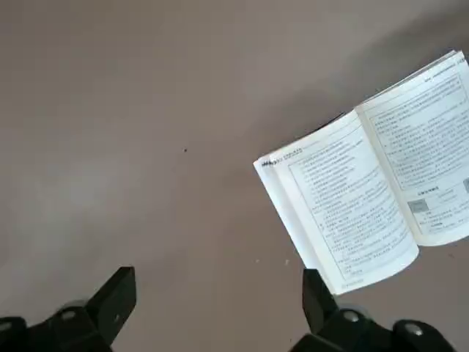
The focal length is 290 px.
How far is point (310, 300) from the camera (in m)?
0.123
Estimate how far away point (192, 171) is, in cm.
40.2
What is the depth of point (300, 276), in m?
0.438
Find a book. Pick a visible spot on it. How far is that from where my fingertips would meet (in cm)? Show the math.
Where the fingertips would meet: at (220, 272), depth ≈ 15.6 cm
Book: at (367, 190), depth ≈ 39.1 cm
Forward = object depth - fingertip depth = 39.1 - 15.6 = 23.5 cm
Right of the fingertips ≈ 19.0 cm
Down from the fingertips ≈ -3.6 cm
Straight-line distance = sqrt(forward^2 + right^2 + down^2) = sqrt(23.5^2 + 19.0^2 + (-3.6)^2) = 30.4 cm
